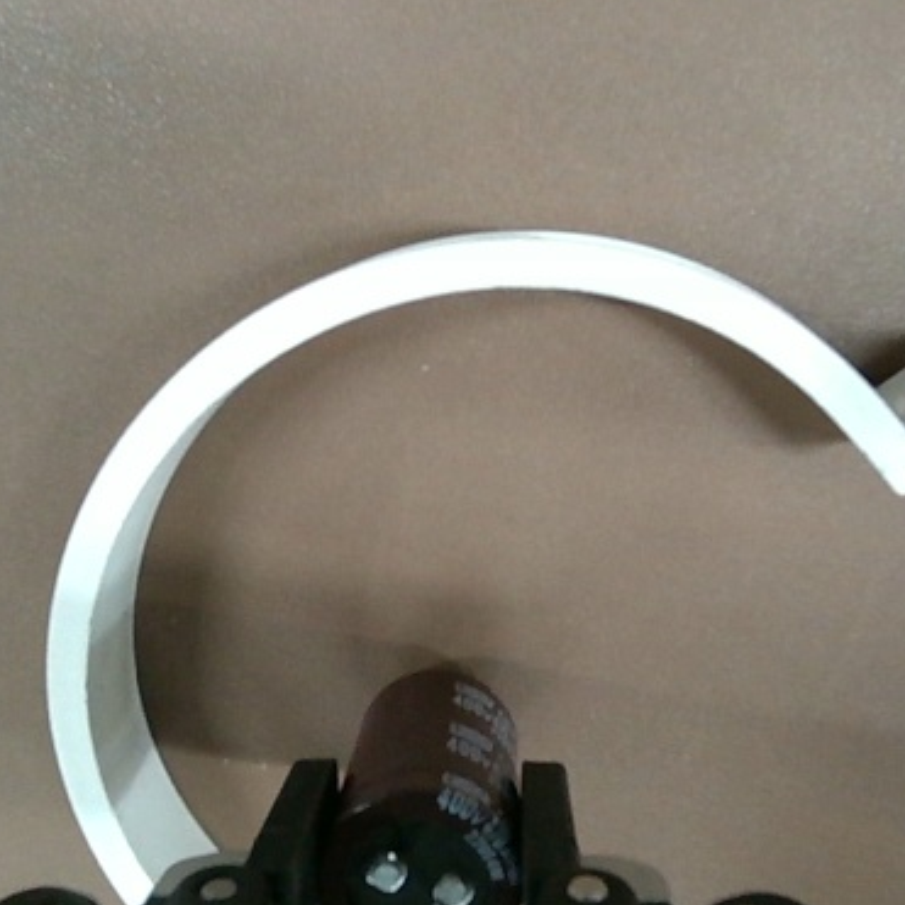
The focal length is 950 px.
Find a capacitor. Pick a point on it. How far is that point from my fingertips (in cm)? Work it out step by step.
Where the fingertips would meet: pixel (426, 853), depth ≈ 16.4 cm
Capacitor: pixel (420, 874), depth ≈ 13.8 cm
Forward = object depth - fingertip depth = 13.8 - 16.4 = -2.6 cm
Right of the fingertips ≈ 0.1 cm
Down from the fingertips ≈ -0.7 cm
Distance = sqrt(forward^2 + right^2 + down^2) = sqrt((-2.6)^2 + 0.1^2 + (-0.7)^2) = 2.7 cm
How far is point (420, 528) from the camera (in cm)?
17.4
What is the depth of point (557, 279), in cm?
14.1
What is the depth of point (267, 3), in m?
0.148
